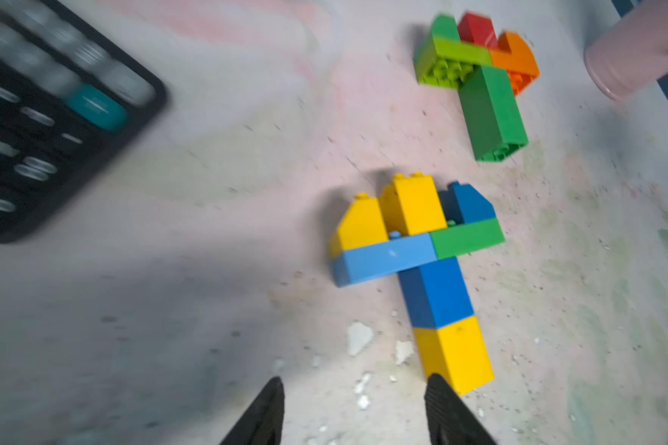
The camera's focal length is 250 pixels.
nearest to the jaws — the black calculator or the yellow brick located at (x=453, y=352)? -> The yellow brick
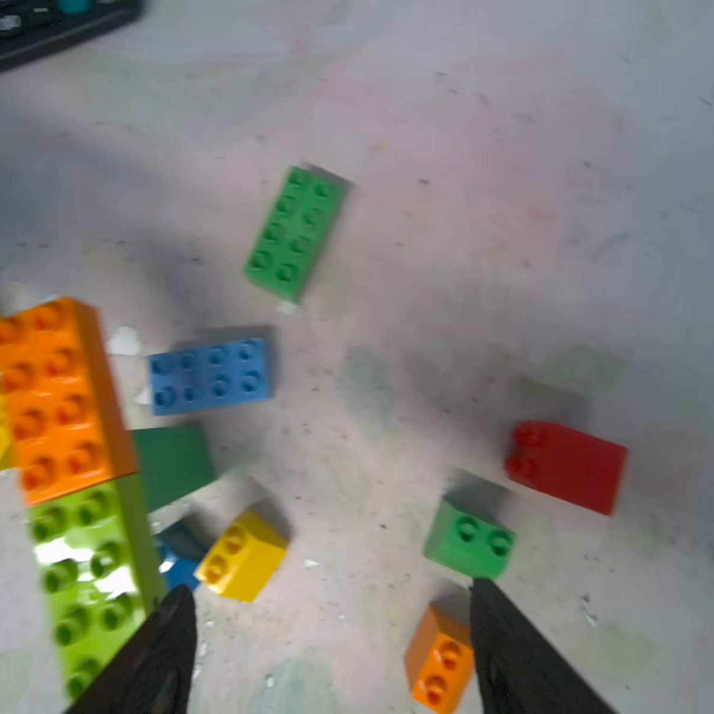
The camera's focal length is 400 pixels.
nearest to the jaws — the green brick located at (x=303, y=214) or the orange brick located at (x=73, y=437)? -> The orange brick
